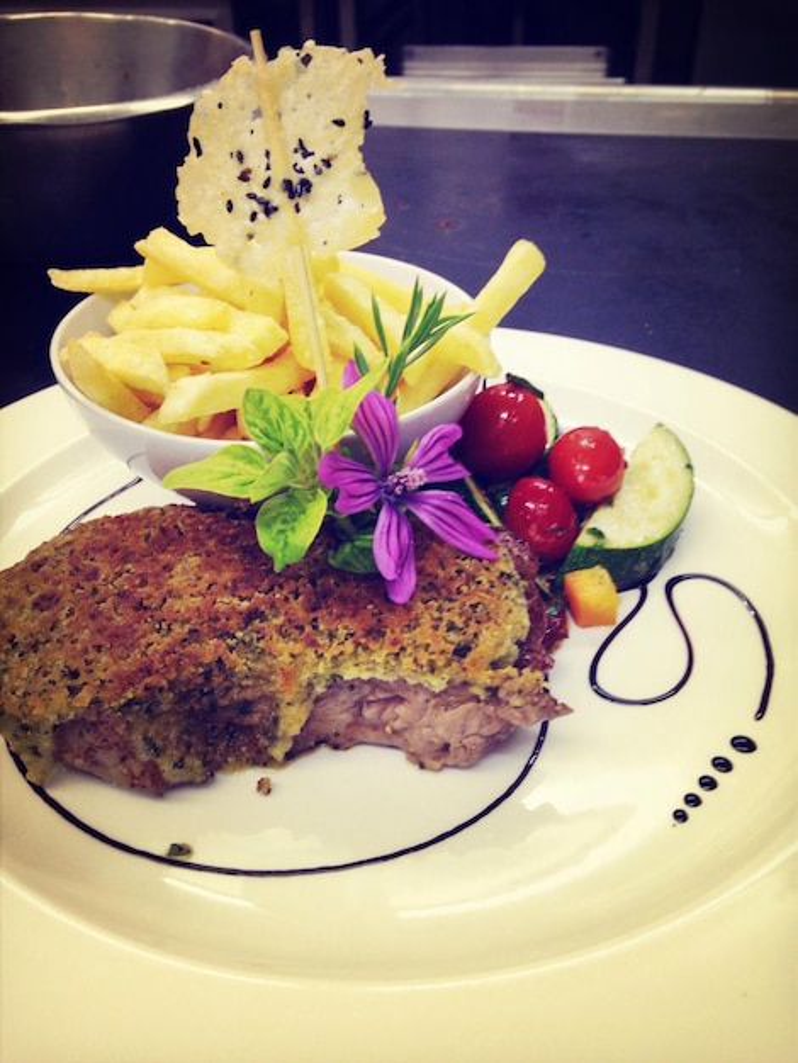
### How far from the camera would you say the wooden skewer is? Roughly is fine.
36 centimetres

### The pile of french fries, length end to end? Roughly is fine.
13 centimetres

### how far is it the french fry at column 201, row 347 to the white ceramic bowl at column 189, row 449
Roughly is fine.
3 centimetres

### Determine the length of the white ceramic bowl at column 189, row 449. Roughly is fine.
11 centimetres

### Guess how far the french fry at column 201, row 347 is from the lens. Roughly is fine.
37 centimetres

